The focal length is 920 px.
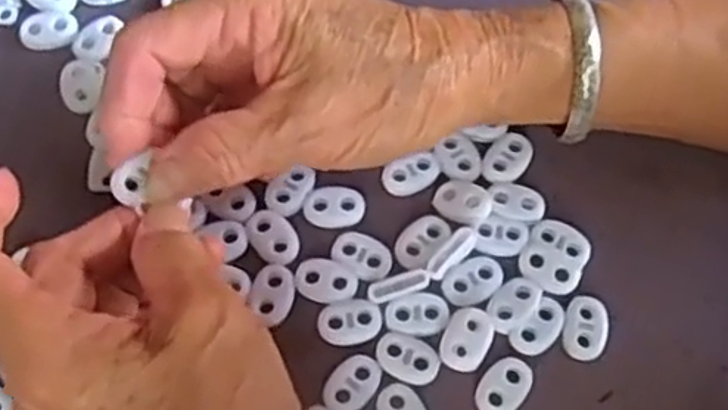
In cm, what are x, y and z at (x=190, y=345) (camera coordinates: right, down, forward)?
(-4.7, 3.8, 24.9)

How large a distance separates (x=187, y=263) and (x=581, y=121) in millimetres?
143

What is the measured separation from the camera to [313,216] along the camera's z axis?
340 mm

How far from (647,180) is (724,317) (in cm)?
5.7

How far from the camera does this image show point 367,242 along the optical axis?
1.100ft

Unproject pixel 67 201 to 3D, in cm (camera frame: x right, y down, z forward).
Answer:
(-11.0, -0.1, 34.0)

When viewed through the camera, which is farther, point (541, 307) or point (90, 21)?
point (90, 21)

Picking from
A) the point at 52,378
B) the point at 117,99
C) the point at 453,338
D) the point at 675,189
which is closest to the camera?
the point at 52,378

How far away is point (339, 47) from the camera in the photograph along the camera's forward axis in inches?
11.29

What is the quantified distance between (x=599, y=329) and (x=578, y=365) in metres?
0.015

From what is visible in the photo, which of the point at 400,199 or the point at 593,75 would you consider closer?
the point at 593,75

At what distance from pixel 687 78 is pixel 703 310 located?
0.273 ft

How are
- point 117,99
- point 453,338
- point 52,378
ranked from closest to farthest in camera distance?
point 52,378
point 117,99
point 453,338

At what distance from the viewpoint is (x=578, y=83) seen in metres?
0.308

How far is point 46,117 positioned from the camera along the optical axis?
0.356 m

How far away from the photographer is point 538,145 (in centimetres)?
34.8

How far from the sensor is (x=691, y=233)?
34.1cm

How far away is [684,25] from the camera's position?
1.026ft

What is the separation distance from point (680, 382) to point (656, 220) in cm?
6.0

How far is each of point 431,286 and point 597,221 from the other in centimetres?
6.7

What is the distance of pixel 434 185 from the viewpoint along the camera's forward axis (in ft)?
1.131

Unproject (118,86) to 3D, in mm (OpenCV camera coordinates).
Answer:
(-76, -37, 284)

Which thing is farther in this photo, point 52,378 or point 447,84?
point 447,84
